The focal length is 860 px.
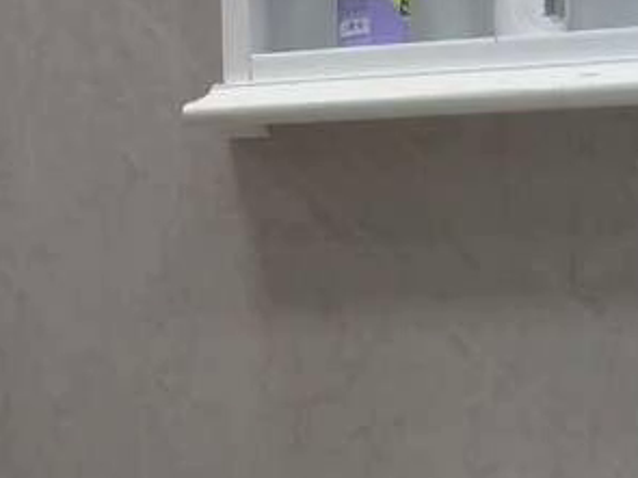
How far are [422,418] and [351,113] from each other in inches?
10.50

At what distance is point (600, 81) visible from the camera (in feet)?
1.414

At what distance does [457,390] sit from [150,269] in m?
0.234

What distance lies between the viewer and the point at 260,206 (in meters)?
0.622

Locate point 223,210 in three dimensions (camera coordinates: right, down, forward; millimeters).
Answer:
(-69, -20, 608)

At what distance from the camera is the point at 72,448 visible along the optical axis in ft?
2.031

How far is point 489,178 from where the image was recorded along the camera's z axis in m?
0.611

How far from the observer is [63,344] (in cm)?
60.2

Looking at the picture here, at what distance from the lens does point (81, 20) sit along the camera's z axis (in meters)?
0.564

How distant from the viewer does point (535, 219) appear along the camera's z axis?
60.9 centimetres

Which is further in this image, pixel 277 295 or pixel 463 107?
pixel 277 295

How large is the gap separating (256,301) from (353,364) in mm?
85

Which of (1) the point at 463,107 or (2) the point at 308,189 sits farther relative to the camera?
(2) the point at 308,189

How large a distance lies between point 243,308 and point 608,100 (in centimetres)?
29.6

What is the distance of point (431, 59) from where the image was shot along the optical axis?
0.458m

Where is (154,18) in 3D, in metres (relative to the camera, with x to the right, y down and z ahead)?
(-0.109, -0.144, 0.563)

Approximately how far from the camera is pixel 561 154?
1.986 ft

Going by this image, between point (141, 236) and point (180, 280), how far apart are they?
0.143 ft

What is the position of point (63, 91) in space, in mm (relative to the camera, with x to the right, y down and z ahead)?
(-173, -100, 569)

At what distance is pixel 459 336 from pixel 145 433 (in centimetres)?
24.0

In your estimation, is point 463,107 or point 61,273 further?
point 61,273
